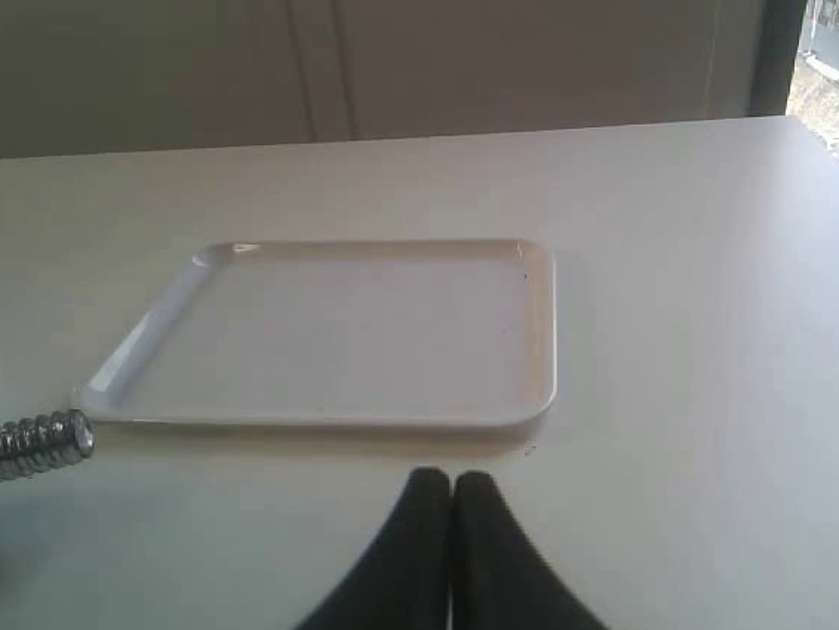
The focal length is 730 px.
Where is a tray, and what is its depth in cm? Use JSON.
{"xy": [334, 334], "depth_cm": 46.1}
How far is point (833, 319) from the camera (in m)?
0.427
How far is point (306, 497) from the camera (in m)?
0.354
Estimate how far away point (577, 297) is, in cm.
47.2
